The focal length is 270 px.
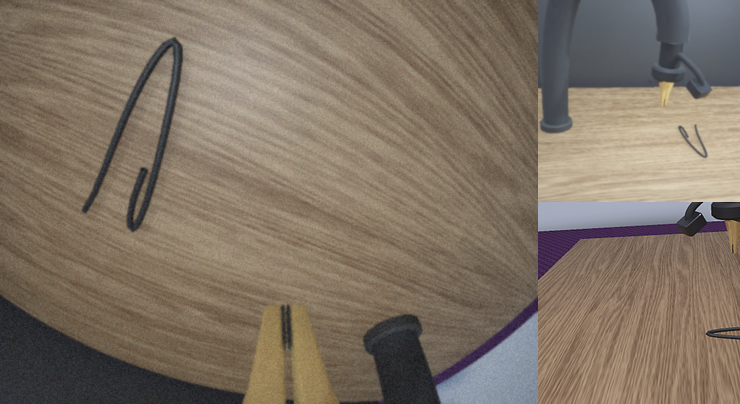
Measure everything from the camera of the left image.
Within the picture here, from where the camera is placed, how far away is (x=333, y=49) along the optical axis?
0.150 m

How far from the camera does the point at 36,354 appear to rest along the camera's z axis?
0.338 m

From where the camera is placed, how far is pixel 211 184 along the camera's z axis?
20.3 cm

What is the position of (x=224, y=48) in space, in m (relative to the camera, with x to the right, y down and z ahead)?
(-0.029, -0.099, 0.149)

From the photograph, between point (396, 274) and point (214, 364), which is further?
point (214, 364)

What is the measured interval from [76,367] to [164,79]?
0.586 metres

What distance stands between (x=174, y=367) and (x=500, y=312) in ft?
2.107

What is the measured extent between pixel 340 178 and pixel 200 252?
0.144 m

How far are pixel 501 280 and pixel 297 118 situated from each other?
1.338 feet

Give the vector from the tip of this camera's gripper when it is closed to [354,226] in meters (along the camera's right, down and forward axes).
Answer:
(0.070, -0.018, 0.131)

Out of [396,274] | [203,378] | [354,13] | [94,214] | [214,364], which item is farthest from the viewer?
[203,378]

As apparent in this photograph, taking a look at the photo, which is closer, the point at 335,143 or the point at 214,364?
the point at 335,143

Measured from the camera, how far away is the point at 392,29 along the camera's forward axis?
13.9cm

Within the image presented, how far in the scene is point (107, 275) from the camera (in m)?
0.265

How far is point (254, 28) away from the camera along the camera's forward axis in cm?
14.3

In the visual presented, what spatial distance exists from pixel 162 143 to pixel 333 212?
0.480ft

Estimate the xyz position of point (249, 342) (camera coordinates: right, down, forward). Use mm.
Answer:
(-27, 196, 335)

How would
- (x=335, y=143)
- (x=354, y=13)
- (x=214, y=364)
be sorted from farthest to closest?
(x=214, y=364), (x=335, y=143), (x=354, y=13)

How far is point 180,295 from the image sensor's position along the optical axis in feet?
0.910

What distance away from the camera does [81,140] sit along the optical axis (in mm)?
179

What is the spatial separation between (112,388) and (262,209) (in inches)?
20.69

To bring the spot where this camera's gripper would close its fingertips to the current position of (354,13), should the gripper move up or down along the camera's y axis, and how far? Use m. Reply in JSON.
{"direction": "up", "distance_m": 0.162}

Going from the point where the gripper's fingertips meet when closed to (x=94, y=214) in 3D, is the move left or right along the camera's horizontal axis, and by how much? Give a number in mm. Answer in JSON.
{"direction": "left", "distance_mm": 174}

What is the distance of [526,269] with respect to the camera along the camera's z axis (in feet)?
0.937

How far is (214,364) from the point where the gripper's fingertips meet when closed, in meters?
0.383

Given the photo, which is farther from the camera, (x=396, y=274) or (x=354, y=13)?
(x=396, y=274)

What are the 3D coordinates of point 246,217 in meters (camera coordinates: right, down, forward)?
(-0.019, 0.013, 0.220)
